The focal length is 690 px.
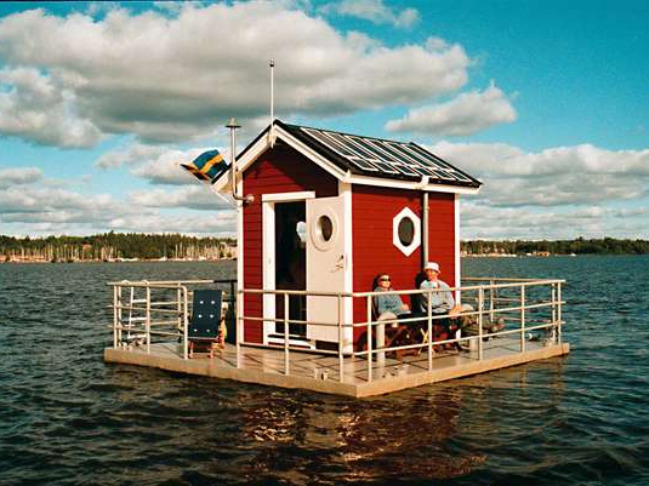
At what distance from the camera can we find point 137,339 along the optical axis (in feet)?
49.0

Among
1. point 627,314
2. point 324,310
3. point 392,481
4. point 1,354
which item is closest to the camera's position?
point 392,481

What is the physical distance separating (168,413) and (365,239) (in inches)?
176

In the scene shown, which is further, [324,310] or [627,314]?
[627,314]

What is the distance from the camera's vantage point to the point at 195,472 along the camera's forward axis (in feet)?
24.5

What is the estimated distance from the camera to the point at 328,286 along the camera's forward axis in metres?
12.0

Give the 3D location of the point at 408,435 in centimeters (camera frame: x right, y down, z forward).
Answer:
(103, 237, 845)

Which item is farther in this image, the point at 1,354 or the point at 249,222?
the point at 1,354

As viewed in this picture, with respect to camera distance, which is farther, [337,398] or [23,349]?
[23,349]

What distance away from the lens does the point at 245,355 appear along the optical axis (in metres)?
12.4

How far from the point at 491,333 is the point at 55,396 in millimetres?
7743

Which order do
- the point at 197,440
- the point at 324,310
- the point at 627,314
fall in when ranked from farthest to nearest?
the point at 627,314 > the point at 324,310 > the point at 197,440

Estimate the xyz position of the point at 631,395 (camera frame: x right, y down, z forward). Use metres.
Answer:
(5.05, 2.51, 11.20)

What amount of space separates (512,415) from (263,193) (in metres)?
6.25

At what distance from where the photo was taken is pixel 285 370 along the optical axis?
10.6m

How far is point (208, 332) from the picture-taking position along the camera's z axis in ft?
40.3

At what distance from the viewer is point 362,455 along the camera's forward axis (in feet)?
25.6

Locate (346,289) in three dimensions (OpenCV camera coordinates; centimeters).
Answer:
(37, 79, 1174)

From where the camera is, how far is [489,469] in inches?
291

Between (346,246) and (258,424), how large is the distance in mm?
3802

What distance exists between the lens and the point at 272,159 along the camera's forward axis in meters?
13.1

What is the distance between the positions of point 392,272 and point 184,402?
4414 millimetres

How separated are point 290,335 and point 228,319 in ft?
7.96
